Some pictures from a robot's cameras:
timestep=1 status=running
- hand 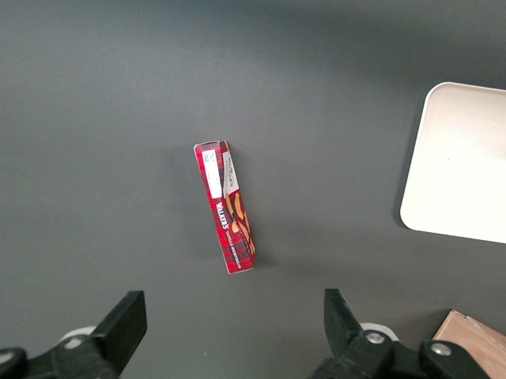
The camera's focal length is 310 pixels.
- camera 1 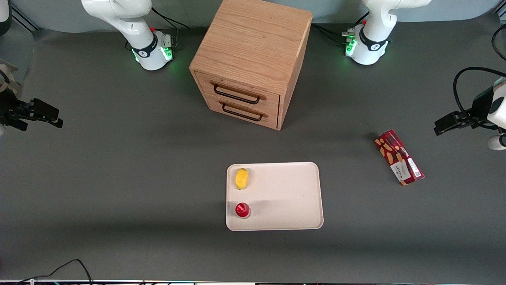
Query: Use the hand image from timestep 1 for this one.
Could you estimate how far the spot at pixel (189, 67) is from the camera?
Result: ~541mm
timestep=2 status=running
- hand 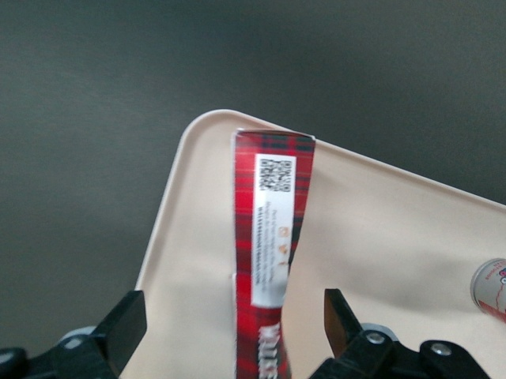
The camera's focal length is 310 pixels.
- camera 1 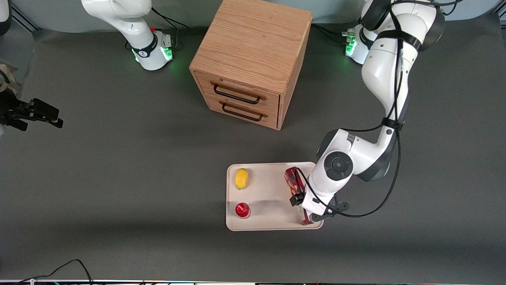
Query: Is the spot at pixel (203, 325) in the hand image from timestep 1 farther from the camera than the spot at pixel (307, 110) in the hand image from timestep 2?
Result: yes
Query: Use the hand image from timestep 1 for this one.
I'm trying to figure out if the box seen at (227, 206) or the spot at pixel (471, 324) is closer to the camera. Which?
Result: the box seen at (227, 206)
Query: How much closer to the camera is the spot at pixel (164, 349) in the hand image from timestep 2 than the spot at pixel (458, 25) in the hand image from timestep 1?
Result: 261mm
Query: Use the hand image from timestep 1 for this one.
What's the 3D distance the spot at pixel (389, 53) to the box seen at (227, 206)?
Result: ~384mm
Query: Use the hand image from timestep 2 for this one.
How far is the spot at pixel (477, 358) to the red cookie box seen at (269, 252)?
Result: ~271mm
